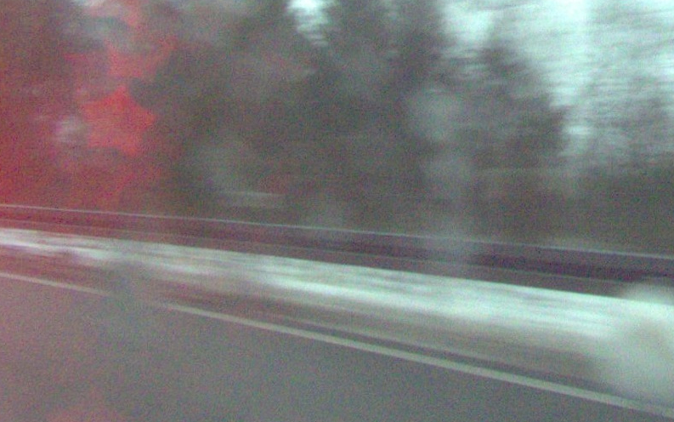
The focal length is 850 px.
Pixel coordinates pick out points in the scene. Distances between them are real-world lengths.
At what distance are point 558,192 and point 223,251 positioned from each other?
13.3ft

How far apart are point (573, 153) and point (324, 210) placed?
405 centimetres

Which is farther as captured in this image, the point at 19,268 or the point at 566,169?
the point at 19,268

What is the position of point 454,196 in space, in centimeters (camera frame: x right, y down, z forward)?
(169, -19, 1211)

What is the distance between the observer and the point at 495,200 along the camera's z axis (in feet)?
37.2

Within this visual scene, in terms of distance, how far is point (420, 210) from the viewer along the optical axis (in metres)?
12.1

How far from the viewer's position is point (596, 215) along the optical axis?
33.5 ft

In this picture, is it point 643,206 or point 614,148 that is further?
point 614,148

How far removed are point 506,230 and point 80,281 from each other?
4999mm

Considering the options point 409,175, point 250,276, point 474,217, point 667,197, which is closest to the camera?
point 667,197

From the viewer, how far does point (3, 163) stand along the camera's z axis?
23564 mm

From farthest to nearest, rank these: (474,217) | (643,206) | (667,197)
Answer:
(474,217)
(643,206)
(667,197)

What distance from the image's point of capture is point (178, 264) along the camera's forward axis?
11.6 m

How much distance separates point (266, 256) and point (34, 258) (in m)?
5.89

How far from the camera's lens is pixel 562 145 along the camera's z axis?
1104cm

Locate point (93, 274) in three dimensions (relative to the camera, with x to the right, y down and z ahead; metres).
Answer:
(-2.79, 0.69, 10.86)

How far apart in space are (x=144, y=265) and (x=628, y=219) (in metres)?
6.50

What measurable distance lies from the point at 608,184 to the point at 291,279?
13.8 ft

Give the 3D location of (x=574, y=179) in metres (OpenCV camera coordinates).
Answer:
(2.99, -0.38, 10.42)

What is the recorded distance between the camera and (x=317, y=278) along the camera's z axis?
1096 centimetres

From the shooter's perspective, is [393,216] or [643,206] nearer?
[643,206]

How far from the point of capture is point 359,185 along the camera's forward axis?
14278 millimetres

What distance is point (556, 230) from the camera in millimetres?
10104
